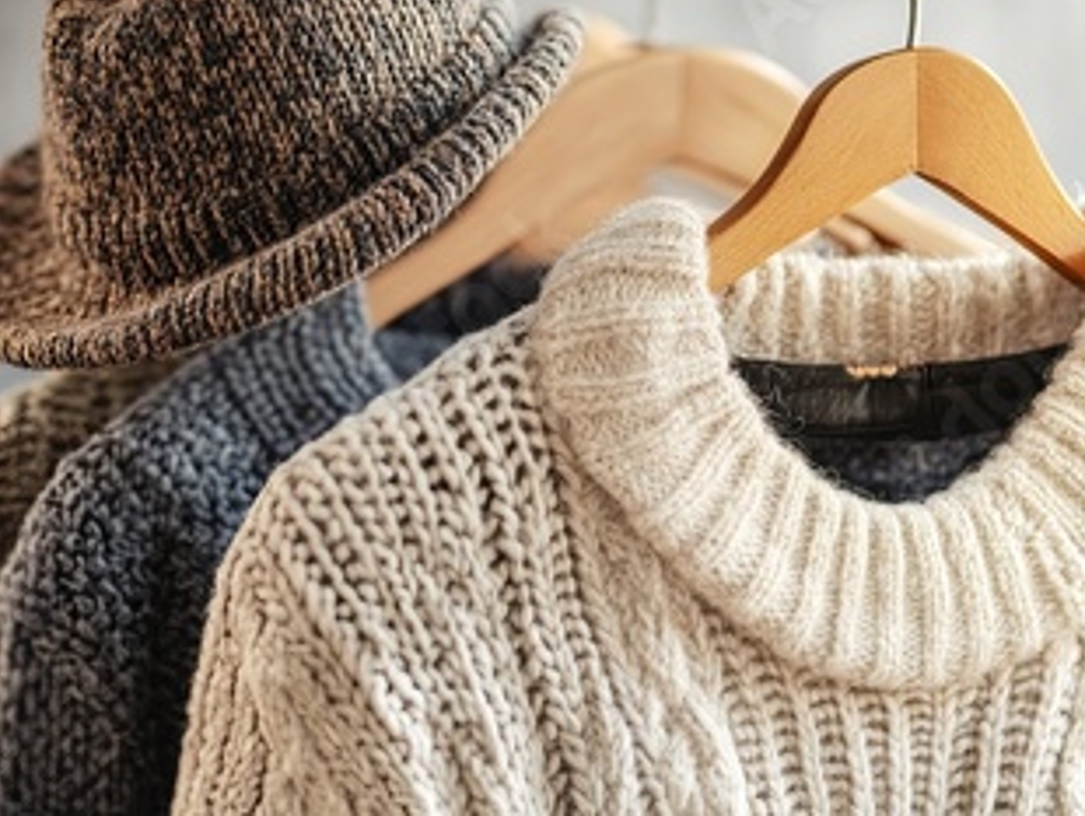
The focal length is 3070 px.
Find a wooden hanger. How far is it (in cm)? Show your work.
Pixel: (628, 152)
Opposite edges: (369, 285), (985, 243)
Span in pixels = √((985 − 369)² + (285 − 243)²) = 617 px
True span ≈ 30.8 cm
Depth = focal length × true span ÷ span in pixels = 3070 × 30.8 ÷ 617 = 153.3 cm
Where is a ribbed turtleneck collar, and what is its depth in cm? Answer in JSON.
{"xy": [852, 544], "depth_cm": 121.9}
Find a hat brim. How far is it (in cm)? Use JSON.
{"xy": [243, 292], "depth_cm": 127.7}
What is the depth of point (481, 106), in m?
1.307
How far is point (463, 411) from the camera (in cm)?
121.7
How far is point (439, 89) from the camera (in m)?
1.318
